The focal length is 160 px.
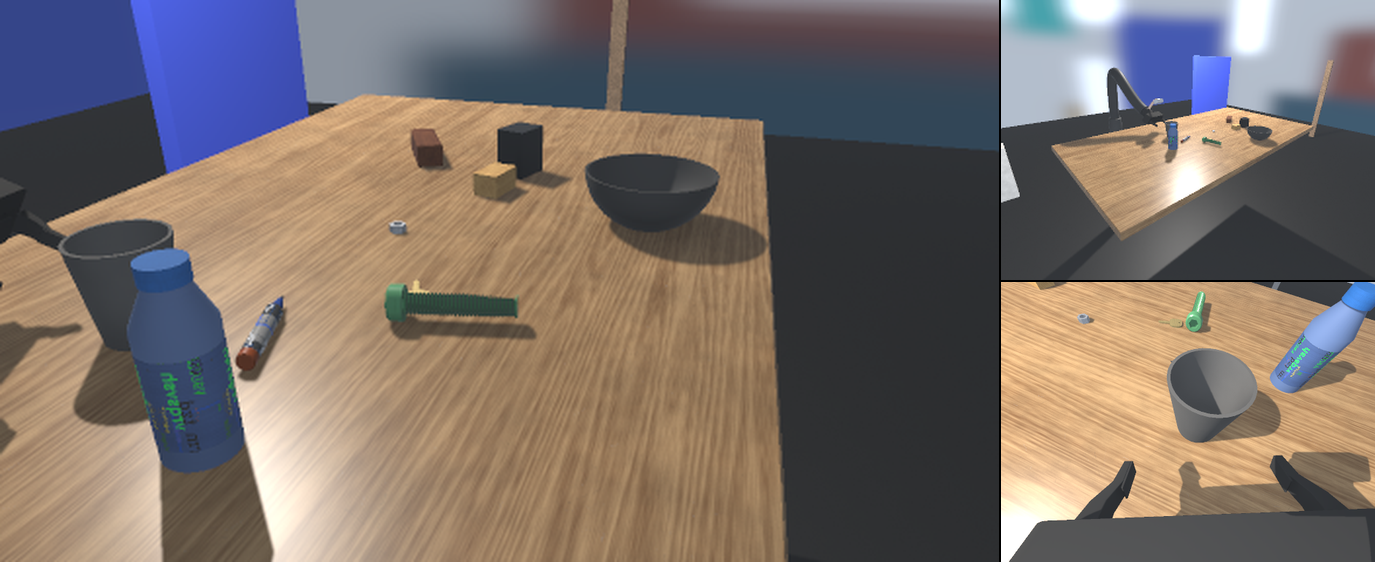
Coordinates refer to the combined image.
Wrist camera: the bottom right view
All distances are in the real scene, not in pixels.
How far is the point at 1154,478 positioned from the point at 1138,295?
1.287 feet

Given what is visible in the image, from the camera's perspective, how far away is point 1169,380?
0.128 m

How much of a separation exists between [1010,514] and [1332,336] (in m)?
0.370

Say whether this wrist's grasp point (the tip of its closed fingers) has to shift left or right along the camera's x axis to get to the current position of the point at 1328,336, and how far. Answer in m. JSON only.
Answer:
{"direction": "right", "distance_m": 0.144}

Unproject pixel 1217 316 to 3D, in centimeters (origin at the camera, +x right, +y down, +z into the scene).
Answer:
(6.4, -22.8, 33.7)

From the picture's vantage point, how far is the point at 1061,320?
0.279 m

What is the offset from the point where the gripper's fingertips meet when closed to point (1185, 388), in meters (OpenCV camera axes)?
(-0.015, -0.072, 0.056)

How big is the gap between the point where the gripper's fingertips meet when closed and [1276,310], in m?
0.446

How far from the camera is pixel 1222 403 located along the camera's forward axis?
18.8cm

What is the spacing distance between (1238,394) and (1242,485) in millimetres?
102

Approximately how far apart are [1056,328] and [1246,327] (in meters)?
0.357

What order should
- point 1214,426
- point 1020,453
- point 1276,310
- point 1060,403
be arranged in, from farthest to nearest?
point 1276,310 → point 1060,403 → point 1020,453 → point 1214,426

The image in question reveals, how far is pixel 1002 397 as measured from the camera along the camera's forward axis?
7.78 inches

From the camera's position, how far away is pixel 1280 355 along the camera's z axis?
29.6 centimetres

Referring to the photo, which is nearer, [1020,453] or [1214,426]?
[1214,426]

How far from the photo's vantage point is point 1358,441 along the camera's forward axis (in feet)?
0.723

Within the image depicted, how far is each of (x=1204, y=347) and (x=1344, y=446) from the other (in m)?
0.261

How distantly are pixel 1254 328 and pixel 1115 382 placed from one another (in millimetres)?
302

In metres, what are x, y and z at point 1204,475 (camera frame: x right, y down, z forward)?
(0.020, 0.060, 0.178)

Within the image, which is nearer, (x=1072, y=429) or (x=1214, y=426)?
(x=1214, y=426)

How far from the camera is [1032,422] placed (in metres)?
0.186

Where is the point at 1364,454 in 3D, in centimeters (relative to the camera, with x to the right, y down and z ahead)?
(23.9, 4.4, 21.1)

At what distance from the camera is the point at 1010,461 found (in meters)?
0.164

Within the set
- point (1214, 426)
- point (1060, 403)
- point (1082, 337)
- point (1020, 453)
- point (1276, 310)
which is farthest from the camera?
point (1276, 310)

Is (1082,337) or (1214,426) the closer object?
(1214,426)

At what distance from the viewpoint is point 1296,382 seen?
0.231 meters
